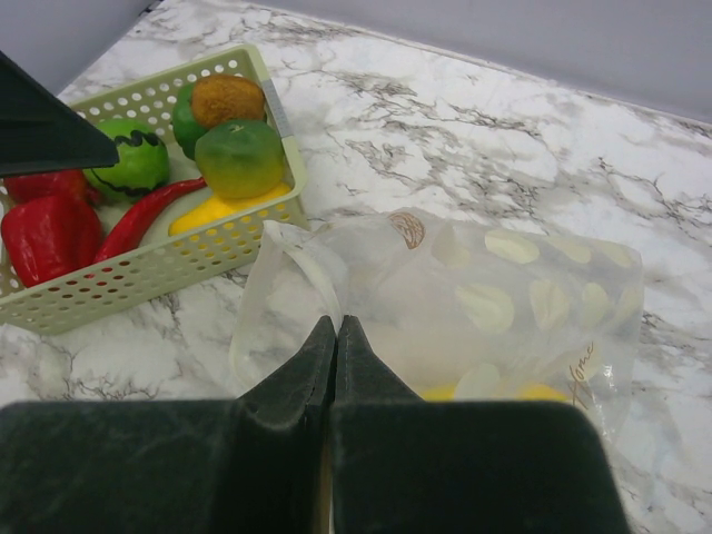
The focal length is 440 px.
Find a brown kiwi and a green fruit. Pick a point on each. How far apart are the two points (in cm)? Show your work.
Brown kiwi: at (224, 97), depth ≈ 38.0 cm
Green fruit: at (139, 172), depth ≈ 41.7 cm
Difference in the image plane ≈ 11.0 cm
Depth difference = 41.7 - 38.0 = 3.7 cm
Total distance = sqrt(difference in the image plane^2 + depth difference^2) = sqrt(11.0^2 + 3.7^2) = 11.6 cm
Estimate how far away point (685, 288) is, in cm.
35.8
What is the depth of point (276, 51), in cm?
55.8
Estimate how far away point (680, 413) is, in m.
0.318
